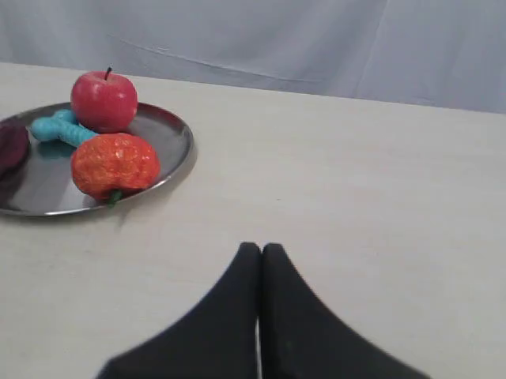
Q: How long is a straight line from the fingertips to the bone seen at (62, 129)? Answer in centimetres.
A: around 43.7 cm
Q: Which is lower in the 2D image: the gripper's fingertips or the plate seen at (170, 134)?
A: the gripper's fingertips
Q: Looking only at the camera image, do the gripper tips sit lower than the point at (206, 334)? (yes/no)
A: no
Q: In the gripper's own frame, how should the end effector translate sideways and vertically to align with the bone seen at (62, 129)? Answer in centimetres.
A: left: 22.9 cm and down: 4.3 cm
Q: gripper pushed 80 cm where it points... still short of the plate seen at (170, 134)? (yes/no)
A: no
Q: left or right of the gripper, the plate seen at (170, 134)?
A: left
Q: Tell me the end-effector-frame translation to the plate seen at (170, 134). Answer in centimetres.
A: left: 10.6 cm, down: 5.9 cm and forward: 40.7 cm
